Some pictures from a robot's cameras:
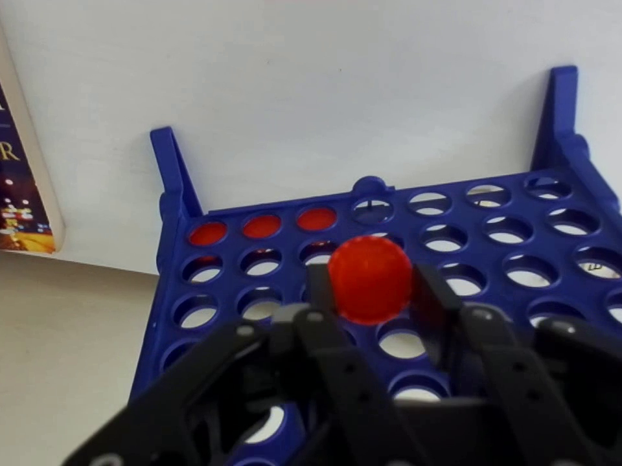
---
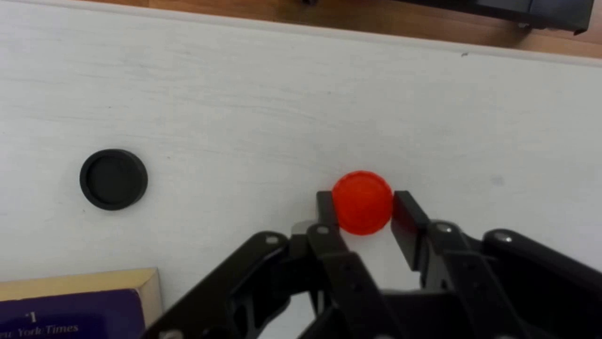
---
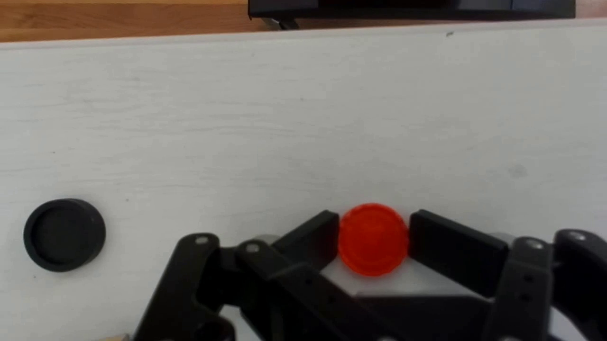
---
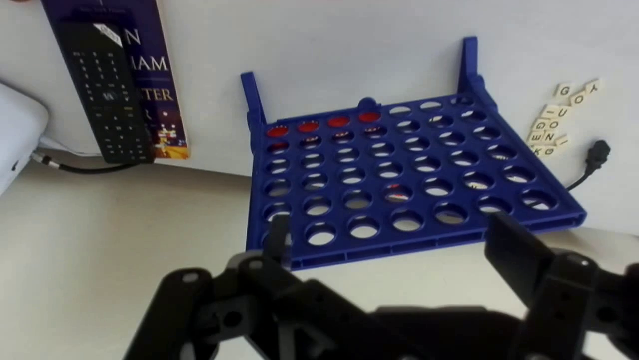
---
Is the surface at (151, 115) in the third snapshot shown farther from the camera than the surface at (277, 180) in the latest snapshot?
no
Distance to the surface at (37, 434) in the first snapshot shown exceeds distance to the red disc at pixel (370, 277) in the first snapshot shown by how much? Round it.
0.17m
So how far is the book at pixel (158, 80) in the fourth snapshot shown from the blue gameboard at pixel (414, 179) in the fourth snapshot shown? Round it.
0.29m
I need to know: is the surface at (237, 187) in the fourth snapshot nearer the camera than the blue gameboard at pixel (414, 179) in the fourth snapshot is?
no
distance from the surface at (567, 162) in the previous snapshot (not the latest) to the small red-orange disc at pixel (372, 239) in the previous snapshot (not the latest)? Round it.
0.10m
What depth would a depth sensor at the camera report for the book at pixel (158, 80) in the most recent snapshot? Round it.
0.40m
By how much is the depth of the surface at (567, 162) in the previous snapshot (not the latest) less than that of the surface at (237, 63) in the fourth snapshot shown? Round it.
0.26m
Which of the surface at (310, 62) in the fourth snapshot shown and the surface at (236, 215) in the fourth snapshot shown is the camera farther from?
the surface at (236, 215) in the fourth snapshot shown
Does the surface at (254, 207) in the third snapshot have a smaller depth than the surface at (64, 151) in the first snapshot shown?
yes
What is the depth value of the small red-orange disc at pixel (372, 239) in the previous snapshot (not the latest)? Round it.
0.15m
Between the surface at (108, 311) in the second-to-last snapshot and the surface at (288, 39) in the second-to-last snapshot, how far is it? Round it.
0.15m
